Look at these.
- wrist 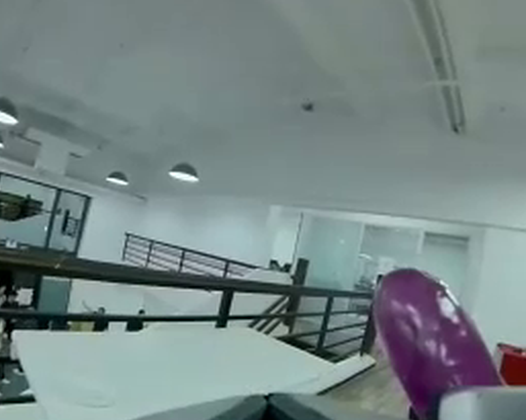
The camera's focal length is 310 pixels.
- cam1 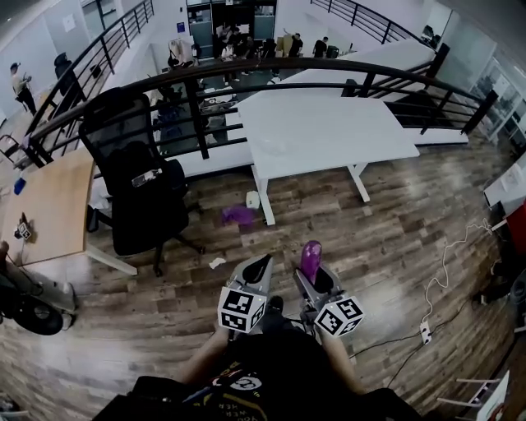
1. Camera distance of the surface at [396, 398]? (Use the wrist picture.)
about 2.99 m
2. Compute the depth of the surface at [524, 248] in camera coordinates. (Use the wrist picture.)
about 3.29 m
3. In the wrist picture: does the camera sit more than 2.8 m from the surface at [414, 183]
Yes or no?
yes
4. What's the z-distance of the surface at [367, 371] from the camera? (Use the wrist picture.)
about 3.70 m
